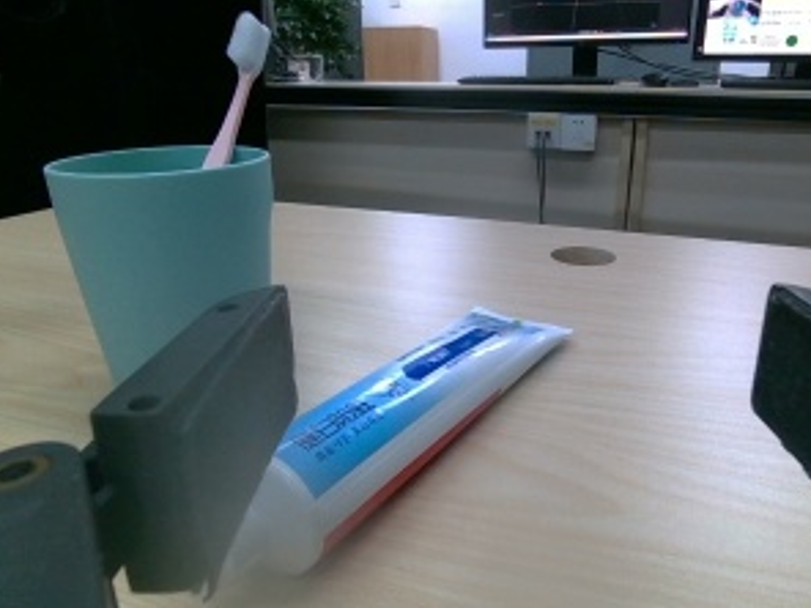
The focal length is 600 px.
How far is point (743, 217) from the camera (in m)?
1.420
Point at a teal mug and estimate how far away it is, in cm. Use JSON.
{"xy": [165, 220], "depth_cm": 22.0}
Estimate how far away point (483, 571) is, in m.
0.170
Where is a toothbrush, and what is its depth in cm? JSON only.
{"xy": [250, 39], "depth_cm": 29.0}
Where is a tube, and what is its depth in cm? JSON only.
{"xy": [365, 436], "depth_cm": 18.2}
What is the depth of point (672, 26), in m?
1.625
